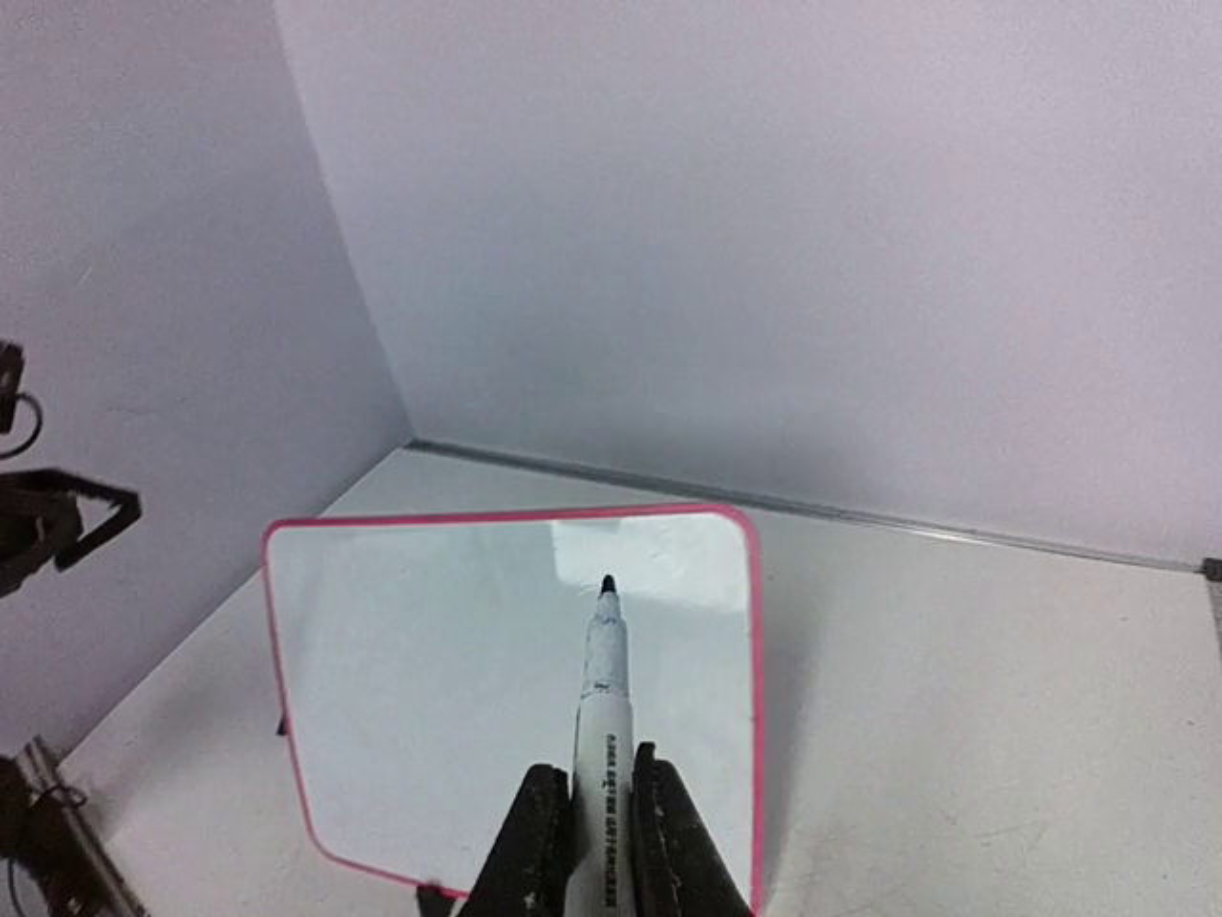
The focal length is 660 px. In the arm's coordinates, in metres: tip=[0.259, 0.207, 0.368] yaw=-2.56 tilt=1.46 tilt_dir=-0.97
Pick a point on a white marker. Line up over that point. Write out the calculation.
White marker: at (600, 883)
Going straight down, the gripper lands at: (611, 787)
Gap right in the picture ≈ -0.001 m
Gap up in the picture ≈ -0.020 m
Picture right, in the arm's axes = (cos(yaw), sin(yaw)) = (cos(-2.56), sin(-2.56)) = (-0.836, -0.549)
Picture up, in the arm's axes = (-sin(yaw), cos(yaw)) = (0.549, -0.836)
Move = gap right * picture right + gap up * picture up = -0.001 * (-0.836, -0.549) + (-0.020) * (0.549, -0.836) = (-0.010, 0.017) m
Target = tip + move = (0.259, 0.207) + (-0.010, 0.017) = (0.249, 0.224) m
Distance to move = sqrt((-0.010)^2 + 0.017^2) = 0.01972 m
Lined up already (within 0.02 m)? 0.01972 < 0.02, so yes
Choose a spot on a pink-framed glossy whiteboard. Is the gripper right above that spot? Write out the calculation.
Pink-framed glossy whiteboard: at (430, 631)
Going straight down, the gripper lands at: (611, 787)
Gap right in the picture ≈ -0.145 m
Gap up in the picture ≈ 0.216 m
Picture right, in the arm's axes = (cos(yaw), sin(yaw)) = (cos(-2.56), sin(-2.56)) = (-0.836, -0.549)
Picture up, in the arm's axes = (-sin(yaw), cos(yaw)) = (0.549, -0.836)
Move = gap right * picture right + gap up * picture up = -0.145 * (-0.836, -0.549) + 0.216 * (0.549, -0.836) = (0.240, -0.101) m
Target = tip + move = (0.259, 0.207) + (0.240, -0.101) = (0.499, 0.106) m
Distance to move = sqrt(0.240^2 + (-0.101)^2) = 0.260 m
Lined up (within 0.02 m)? 0.260 >= 0.02, so no
